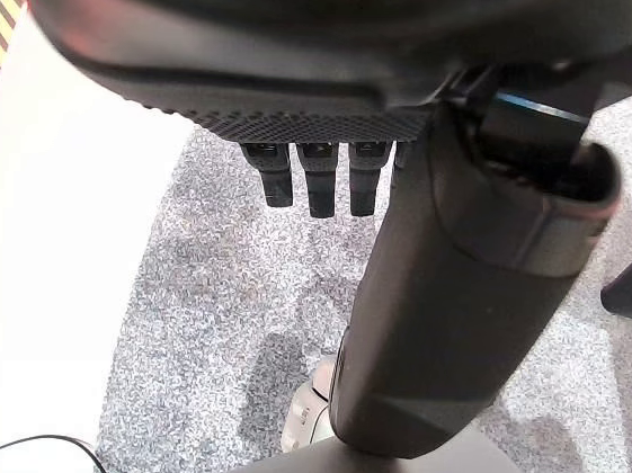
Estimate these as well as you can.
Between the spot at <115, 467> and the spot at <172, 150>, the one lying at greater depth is the spot at <172, 150>.
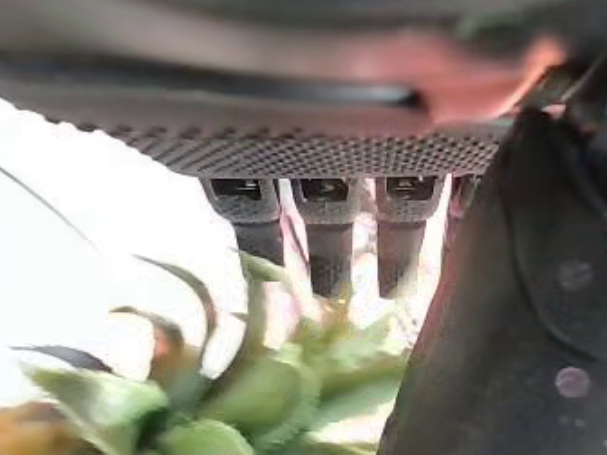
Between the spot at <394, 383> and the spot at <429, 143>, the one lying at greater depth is the spot at <394, 383>.
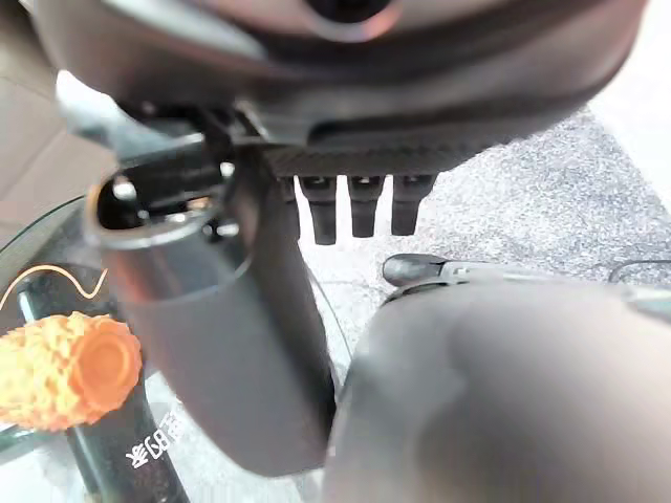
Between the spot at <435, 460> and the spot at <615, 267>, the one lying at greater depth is the spot at <615, 267>.
